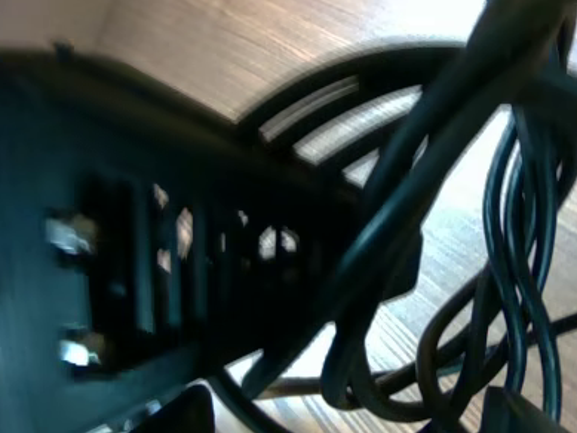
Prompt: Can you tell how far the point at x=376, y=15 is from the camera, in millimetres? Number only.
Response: 398

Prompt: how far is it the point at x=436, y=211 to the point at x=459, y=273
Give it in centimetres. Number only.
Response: 4.8

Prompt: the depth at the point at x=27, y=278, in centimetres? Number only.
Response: 7.8

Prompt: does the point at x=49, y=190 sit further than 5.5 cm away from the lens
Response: Yes

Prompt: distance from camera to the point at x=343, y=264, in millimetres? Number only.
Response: 92

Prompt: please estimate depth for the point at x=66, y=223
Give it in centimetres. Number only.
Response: 7.7

